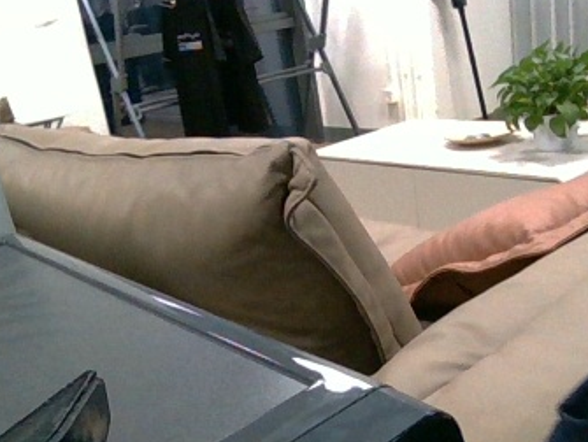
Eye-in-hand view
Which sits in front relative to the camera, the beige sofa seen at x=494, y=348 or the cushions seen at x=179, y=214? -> The beige sofa.
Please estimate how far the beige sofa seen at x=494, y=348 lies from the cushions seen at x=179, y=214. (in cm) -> Roughly 32.7 cm.
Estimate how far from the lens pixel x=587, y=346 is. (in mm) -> Roughly 510 mm.
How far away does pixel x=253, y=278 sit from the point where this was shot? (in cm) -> Roughly 66.9 cm.
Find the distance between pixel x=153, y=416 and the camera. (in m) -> Roughly 0.302 m.
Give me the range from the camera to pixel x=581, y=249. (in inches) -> Roughly 30.1 in.
